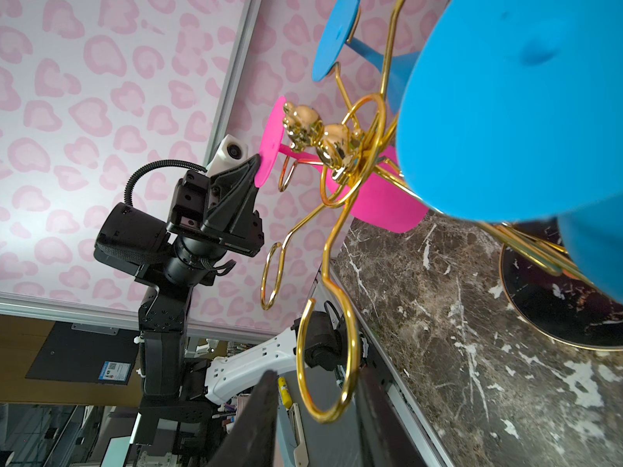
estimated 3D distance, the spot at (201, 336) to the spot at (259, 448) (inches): 32.1
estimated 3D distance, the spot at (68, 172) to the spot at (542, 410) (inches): 35.2
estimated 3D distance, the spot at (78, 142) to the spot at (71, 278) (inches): 12.5
